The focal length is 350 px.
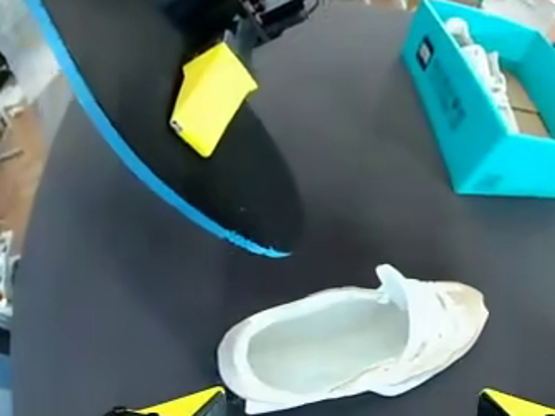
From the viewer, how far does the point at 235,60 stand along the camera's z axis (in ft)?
0.434

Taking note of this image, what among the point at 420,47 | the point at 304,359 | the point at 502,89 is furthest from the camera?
the point at 420,47

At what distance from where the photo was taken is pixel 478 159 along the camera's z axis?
39.8 cm

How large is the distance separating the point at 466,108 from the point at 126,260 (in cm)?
48.7

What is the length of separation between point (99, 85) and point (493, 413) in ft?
0.493

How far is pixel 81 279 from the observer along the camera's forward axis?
0.391 m

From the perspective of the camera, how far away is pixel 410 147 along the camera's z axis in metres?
0.498

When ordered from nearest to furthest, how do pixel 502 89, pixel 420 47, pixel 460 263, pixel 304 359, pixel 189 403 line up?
pixel 189 403 < pixel 304 359 < pixel 460 263 < pixel 502 89 < pixel 420 47

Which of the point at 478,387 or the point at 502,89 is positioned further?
the point at 502,89

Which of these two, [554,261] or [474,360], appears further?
[554,261]

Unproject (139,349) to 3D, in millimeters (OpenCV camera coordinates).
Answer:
(-163, 149, 349)

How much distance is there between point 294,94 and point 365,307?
15.28 inches

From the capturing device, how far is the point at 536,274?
39.0cm

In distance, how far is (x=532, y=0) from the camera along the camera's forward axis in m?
3.217

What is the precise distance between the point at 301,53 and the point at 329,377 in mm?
559

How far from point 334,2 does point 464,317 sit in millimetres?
772

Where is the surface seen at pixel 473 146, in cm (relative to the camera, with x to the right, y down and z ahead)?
(25.4, -9.2, 40.8)

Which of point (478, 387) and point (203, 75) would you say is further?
point (478, 387)

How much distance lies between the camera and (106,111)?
8.5 centimetres

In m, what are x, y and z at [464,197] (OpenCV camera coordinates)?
(0.268, -0.023, 0.453)

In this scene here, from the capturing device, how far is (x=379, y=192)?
45.3 cm

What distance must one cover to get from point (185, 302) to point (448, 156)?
1.363 ft

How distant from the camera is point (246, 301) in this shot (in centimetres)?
37.8
